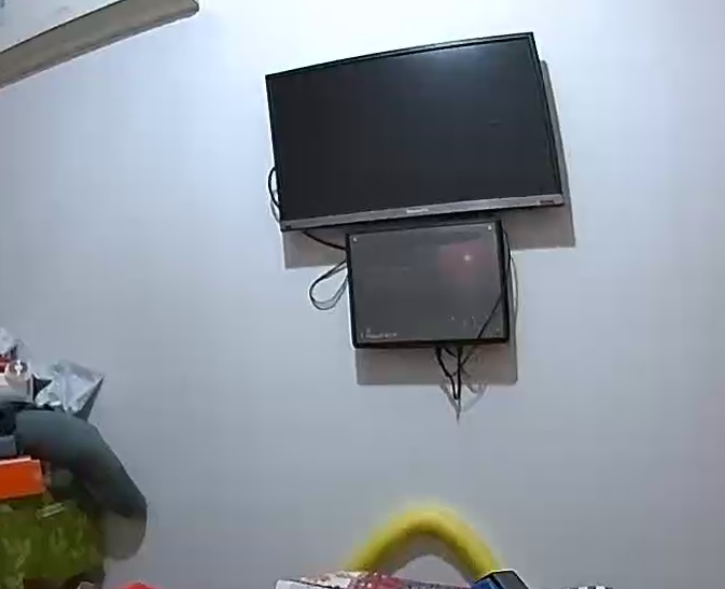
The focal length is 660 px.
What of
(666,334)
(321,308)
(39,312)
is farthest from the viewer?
(39,312)

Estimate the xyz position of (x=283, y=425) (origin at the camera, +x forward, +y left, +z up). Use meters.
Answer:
(1.794, 0.214, -0.361)

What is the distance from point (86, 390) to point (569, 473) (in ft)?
4.69

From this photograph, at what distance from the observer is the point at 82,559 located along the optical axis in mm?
1737

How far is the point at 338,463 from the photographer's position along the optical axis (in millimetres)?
1751

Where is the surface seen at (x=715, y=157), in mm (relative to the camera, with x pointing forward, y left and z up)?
(1529, -938, 373)

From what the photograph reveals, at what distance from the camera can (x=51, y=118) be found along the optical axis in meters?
2.02

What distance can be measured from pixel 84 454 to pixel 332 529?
2.399ft

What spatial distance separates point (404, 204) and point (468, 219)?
163mm

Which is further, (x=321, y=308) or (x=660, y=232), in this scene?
(x=321, y=308)

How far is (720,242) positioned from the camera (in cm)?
152.6

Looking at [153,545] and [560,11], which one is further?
[153,545]

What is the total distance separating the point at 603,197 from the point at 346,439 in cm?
93.2

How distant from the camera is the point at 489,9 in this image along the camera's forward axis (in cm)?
168.0

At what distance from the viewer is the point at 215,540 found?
5.987 feet

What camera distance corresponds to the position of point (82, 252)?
1968mm

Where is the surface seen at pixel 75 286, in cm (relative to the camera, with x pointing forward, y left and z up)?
(197.0, 90.4, 3.8)

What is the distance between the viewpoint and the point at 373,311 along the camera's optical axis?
1.66m

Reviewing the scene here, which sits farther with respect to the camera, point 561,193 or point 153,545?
point 153,545

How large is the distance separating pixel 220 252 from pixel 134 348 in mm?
405

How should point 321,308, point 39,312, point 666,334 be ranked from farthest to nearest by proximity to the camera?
point 39,312
point 321,308
point 666,334

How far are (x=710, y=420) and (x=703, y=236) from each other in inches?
17.61

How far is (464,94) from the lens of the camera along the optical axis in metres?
1.63
